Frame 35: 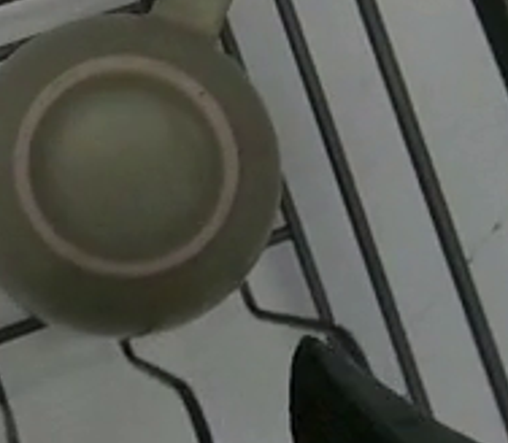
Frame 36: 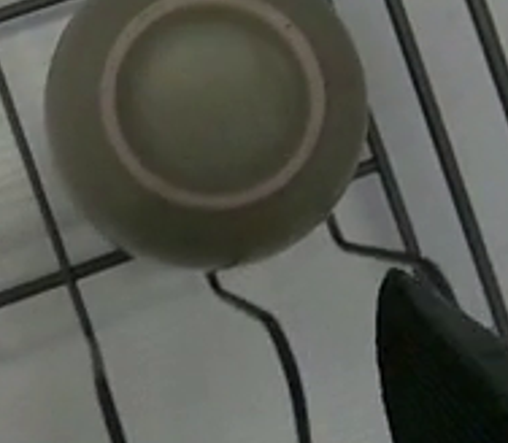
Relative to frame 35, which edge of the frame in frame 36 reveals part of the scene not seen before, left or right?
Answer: left
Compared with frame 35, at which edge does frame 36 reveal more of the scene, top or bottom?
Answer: bottom
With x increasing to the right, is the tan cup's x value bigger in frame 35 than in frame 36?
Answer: no
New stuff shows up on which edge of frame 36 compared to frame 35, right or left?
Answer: left
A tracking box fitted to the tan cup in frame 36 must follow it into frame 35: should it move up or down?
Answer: down
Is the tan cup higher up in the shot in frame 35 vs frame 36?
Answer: no
